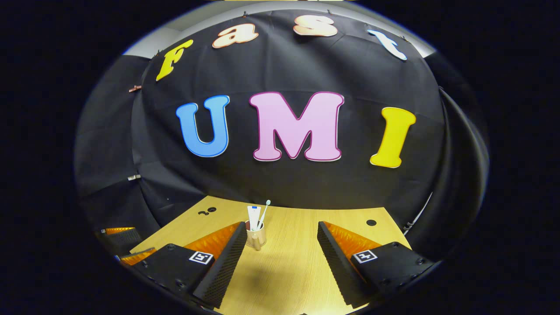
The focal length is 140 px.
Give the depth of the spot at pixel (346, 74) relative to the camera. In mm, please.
about 372 millimeters
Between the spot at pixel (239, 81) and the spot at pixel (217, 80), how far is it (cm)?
about 11.3 centimeters
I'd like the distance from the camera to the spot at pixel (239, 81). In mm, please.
about 450 millimeters
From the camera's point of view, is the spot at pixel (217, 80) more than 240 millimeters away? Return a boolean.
true
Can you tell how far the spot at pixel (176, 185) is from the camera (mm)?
about 717 millimeters
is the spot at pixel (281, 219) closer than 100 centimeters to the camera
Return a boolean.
true
